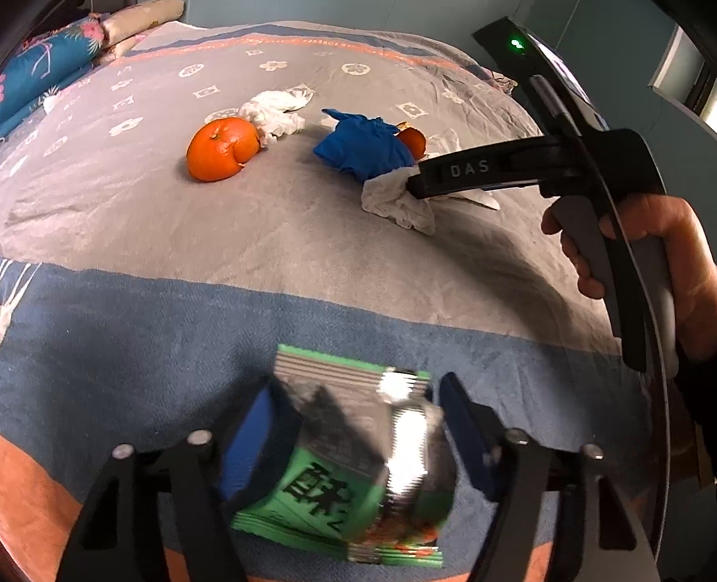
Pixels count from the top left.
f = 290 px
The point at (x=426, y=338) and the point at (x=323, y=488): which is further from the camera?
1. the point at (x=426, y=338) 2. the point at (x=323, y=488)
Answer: 1
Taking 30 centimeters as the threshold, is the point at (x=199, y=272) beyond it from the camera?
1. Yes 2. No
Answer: 2
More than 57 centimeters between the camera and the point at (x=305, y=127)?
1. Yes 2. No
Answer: 2
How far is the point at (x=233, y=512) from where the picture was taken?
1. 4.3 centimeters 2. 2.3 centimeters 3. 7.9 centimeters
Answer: 3
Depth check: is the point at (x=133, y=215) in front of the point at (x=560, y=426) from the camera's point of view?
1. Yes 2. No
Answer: 2
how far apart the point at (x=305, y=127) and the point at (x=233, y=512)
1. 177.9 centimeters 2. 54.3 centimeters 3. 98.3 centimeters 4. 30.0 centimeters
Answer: 4
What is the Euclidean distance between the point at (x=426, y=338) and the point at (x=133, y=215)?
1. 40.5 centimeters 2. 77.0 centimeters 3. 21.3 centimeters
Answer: 3
